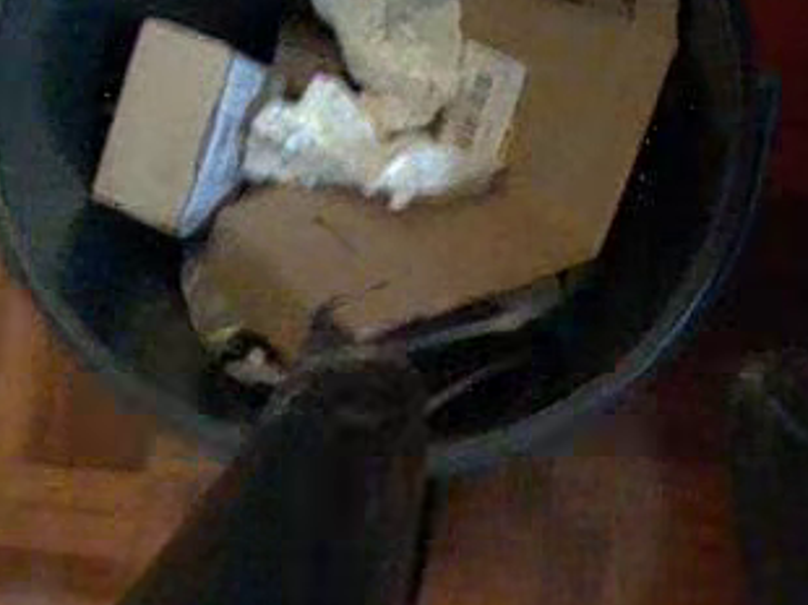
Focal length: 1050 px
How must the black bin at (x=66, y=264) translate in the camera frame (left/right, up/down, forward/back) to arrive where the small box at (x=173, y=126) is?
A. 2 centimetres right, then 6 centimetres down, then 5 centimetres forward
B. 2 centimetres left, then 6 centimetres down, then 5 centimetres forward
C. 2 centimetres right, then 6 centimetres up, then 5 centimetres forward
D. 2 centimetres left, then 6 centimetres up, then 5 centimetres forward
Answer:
C.
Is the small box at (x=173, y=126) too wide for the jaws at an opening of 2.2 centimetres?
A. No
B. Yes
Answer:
B.
